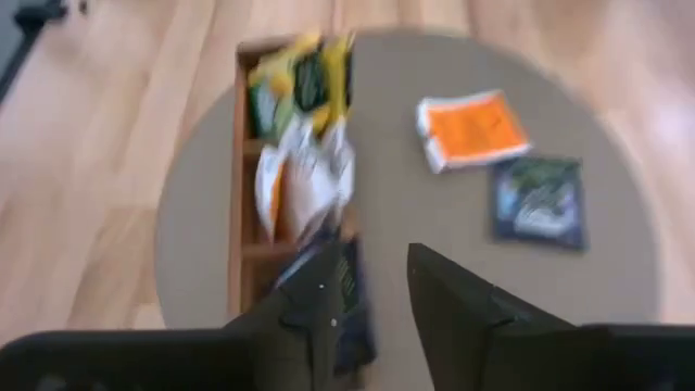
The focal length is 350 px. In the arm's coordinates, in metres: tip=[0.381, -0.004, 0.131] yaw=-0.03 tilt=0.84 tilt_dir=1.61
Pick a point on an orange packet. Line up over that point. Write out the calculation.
Orange packet: pixel (469, 128)
Going straight down, the gripper lands at: (377, 323)
Error right in the image ≈ 0.082 m
Error up in the image ≈ 0.151 m
Image right, in the arm's axes = (cos(yaw), sin(yaw)) = (cos(-0.03), sin(-0.03)) = (1.000, -0.030)
Image up, in the arm's axes = (-sin(yaw), cos(yaw)) = (0.030, 1.000)
Move = error right · image right + error up · image up = 0.082 · (1.000, -0.030) + 0.151 · (0.030, 1.000) = (0.087, 0.149) m
New position = tip + move = (0.381, -0.004) + (0.087, 0.149) = (0.468, 0.145) m
Length of the move = √(0.087² + 0.149²) = 0.173 m
Lined up to begin with (within 0.02 m)? 0.173 ≥ 0.02, so no
